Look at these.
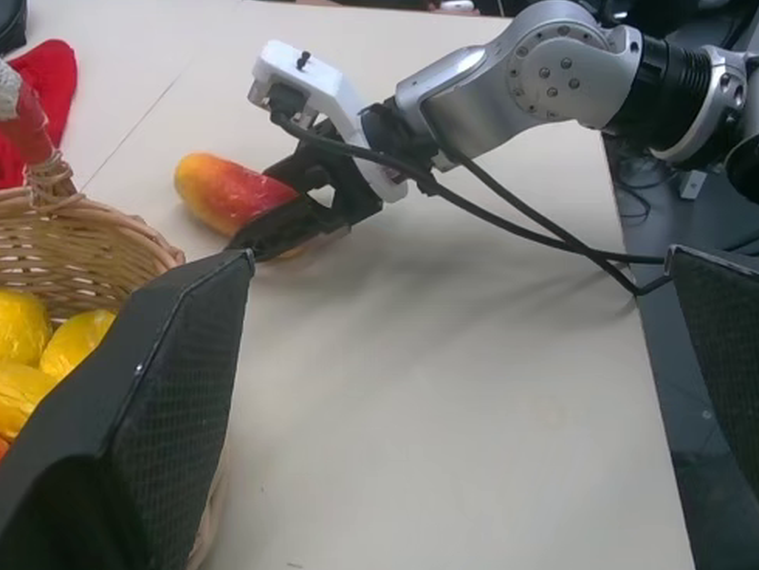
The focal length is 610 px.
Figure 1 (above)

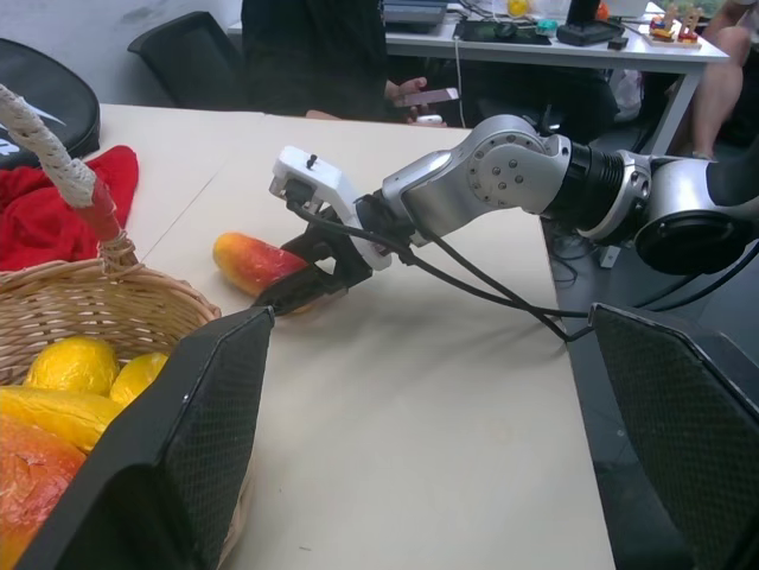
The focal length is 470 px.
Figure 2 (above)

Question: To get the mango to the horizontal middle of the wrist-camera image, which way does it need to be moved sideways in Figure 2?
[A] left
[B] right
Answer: B

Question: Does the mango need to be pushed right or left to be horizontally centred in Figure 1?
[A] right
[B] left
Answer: A

